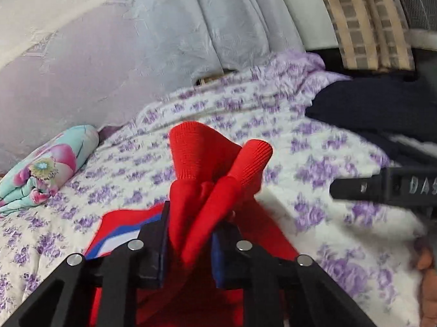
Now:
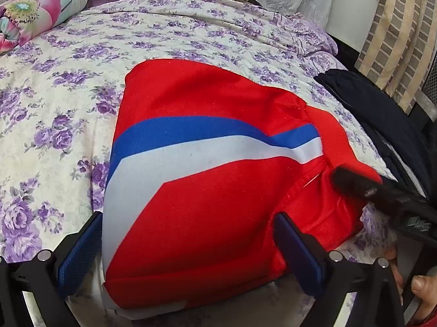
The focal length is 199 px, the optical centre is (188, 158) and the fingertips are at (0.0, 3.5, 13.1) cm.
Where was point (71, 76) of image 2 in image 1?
[85, 222]
